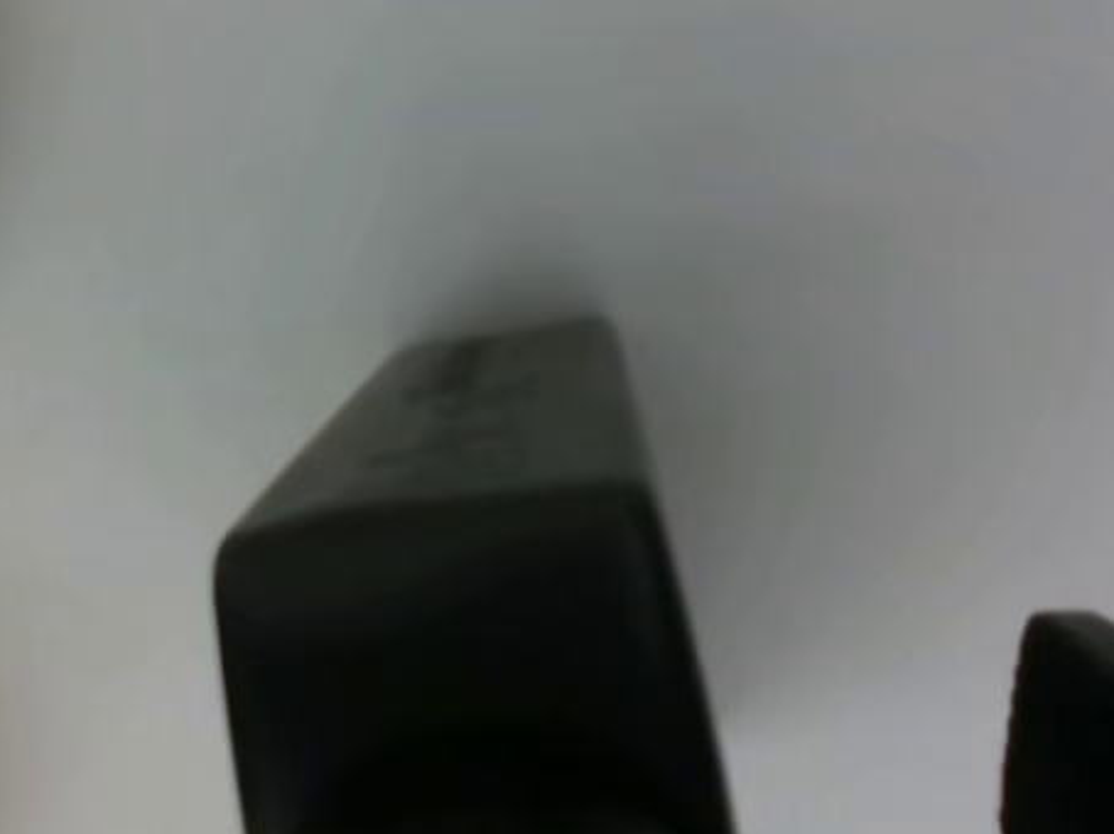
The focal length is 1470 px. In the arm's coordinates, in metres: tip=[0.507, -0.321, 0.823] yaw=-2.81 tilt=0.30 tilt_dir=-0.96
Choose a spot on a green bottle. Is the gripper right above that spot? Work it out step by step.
Green bottle: pixel (460, 607)
Spot straight below the gripper: (438, 703)
Offset right in the picture ≈ 0.003 m
Offset up in the picture ≈ 0.014 m
Picture right, in the arm's axes = (cos(yaw), sin(yaw)) = (cos(-2.81), sin(-2.81)) = (-0.946, -0.326)
Picture up, in the arm's axes = (-sin(yaw), cos(yaw)) = (0.326, -0.946)
Move = offset right × picture right + offset up × picture up = 0.003 × (-0.946, -0.326) + 0.014 × (0.326, -0.946) = (0.002, -0.014) m
Goal = tip + move = (0.507, -0.321) + (0.002, -0.014) = (0.509, -0.335) m
Length of the move = √(0.002² + (-0.014)²) = 0.014 m
Lined up (within 0.02 m)? 0.014 < 0.02, so yes
